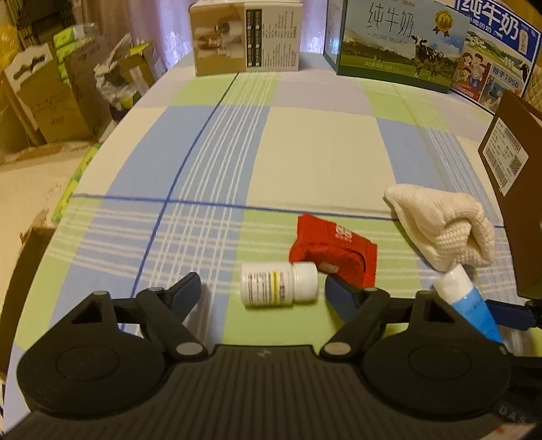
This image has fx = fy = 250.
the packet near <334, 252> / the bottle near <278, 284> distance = 46 mm
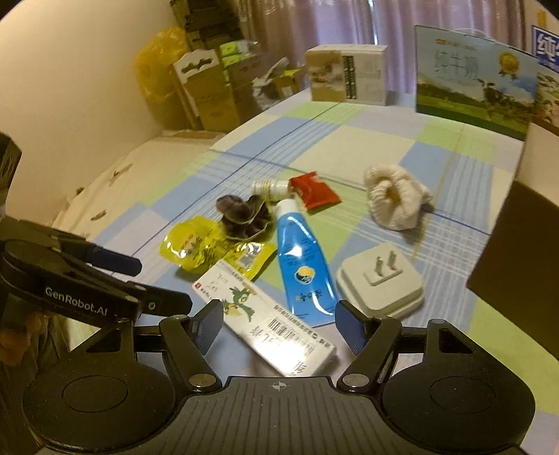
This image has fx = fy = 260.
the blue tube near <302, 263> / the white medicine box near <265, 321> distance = 77 mm
